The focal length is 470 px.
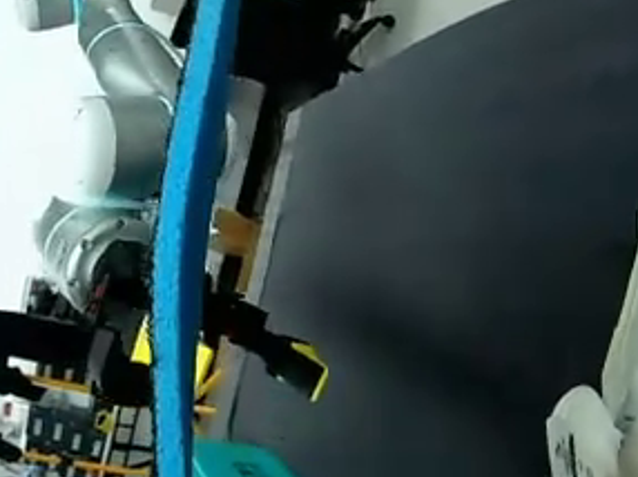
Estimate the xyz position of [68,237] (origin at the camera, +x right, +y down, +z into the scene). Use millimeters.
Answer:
(-215, -8, 370)

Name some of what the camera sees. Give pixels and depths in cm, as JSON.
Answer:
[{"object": "insole", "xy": [186, 257], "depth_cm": 7.8}]

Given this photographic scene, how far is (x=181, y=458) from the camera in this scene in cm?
7.7

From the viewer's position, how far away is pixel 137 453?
295.9 cm

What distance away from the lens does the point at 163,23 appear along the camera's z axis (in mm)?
3161

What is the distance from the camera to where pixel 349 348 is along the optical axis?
63.7 cm

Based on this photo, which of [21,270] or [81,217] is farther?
[21,270]

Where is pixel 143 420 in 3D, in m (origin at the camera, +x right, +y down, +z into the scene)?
(-1.229, 1.288, 3.005)

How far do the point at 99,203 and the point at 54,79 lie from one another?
3.061 metres

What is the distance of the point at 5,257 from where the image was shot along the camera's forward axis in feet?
8.493

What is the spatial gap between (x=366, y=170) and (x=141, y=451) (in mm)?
3061

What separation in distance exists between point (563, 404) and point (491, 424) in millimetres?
218

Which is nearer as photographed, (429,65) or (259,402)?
(429,65)

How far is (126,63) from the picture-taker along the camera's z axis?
17.52 inches

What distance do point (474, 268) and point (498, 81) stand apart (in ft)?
0.747

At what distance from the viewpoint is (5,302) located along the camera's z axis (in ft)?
8.433

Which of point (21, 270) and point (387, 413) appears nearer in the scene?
point (387, 413)

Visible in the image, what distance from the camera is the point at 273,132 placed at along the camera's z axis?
11.600 feet
